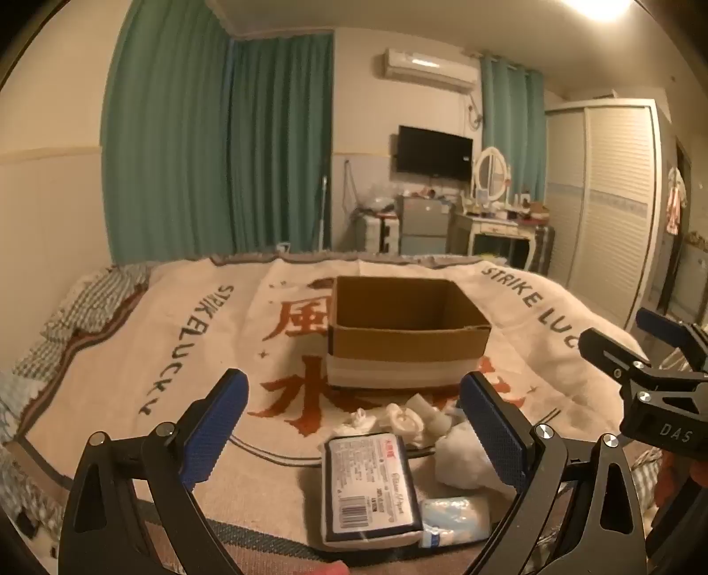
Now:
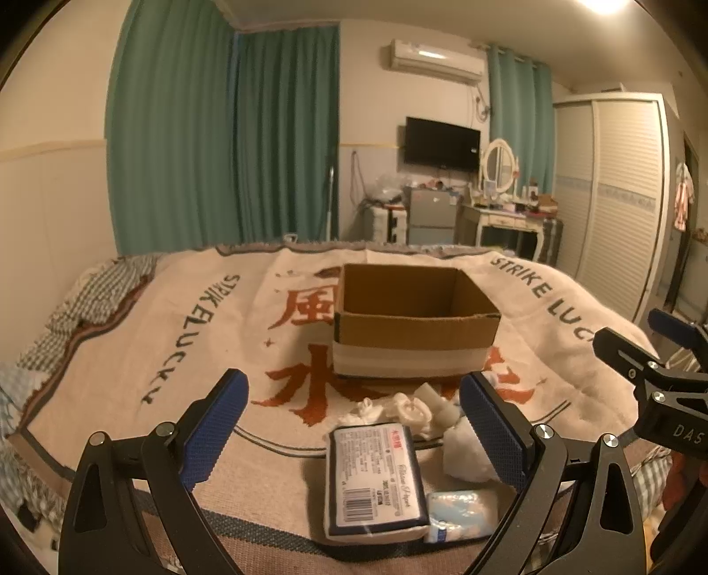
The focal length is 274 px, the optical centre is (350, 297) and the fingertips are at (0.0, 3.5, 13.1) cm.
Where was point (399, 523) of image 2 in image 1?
[394, 529]
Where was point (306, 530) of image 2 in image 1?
[303, 536]
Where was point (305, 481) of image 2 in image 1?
[301, 489]
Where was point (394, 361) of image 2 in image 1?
[387, 372]
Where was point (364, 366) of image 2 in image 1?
[357, 377]
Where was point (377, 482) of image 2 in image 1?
[371, 490]
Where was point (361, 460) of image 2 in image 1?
[356, 469]
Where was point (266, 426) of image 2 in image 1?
[262, 436]
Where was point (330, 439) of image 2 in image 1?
[325, 449]
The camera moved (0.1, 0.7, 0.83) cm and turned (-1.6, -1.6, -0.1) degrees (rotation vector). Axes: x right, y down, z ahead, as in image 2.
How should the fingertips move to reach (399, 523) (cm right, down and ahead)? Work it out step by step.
Same point in image 1: (394, 529)
Lens distortion: too large to triangulate
Depth by eye ≈ 14.9 cm
Right of the camera ≈ 3.6 cm
Down from the camera ≈ 16.9 cm
From the fingertips = (right, down, depth) - fingertips = (3.6, 16.9, 14.9) - (0.0, 3.5, 13.1) = (3.6, 13.4, 1.8) cm
Would closing now pinch that exact spot? no
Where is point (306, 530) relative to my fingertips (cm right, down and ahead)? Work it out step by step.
Same point in image 1: (303, 536)
Lens distortion: too large to triangulate
Depth by eye ≈ 17.4 cm
Right of the camera ≈ -3.9 cm
Down from the camera ≈ 20.6 cm
From the fingertips = (right, down, depth) - fingertips = (-3.9, 20.6, 17.4) - (0.0, 3.5, 13.1) = (-3.9, 17.1, 4.3) cm
Would closing now pinch that exact spot? no
